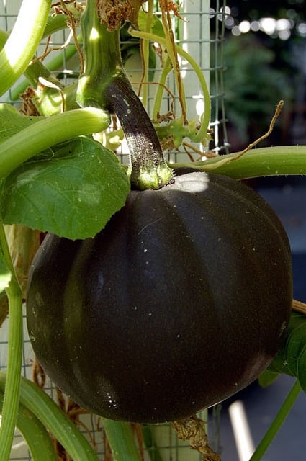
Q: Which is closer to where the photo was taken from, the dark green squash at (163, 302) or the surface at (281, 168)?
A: dark green squash at (163, 302)
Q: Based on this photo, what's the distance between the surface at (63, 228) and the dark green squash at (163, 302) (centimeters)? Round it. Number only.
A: 9
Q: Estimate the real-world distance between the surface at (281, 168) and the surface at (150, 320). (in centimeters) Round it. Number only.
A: 19
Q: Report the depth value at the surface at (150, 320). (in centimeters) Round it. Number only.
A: 70
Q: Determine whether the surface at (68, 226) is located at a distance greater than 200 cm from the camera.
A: No.
